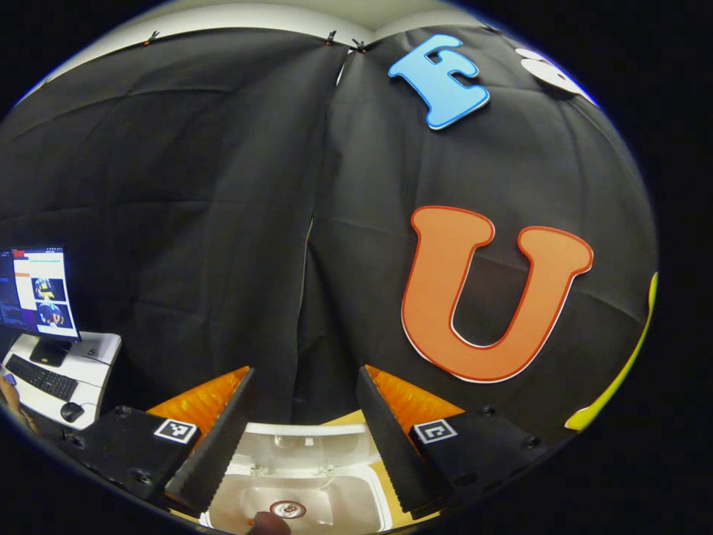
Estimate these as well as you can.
Q: Given 600 mm, is point (451, 344) nearer the camera than that? (Y/N)
A: Y
Q: How much more distant than point (471, 133) is point (324, 409) (mm)? A rough figure will do.
A: 287
Q: Give me the depth of point (440, 156). (Unit: mm) A rough figure will do.
A: 395
Q: Need the closer of point (240, 364) and point (356, 262) to the camera.
A: point (356, 262)
Q: I'm wondering how far point (356, 262) is from point (440, 156). (Unit: mm) A rough figure will do.
A: 300
Q: Depth estimate for point (390, 285), please. (Unit: mm) A rough figure will do.
A: 449
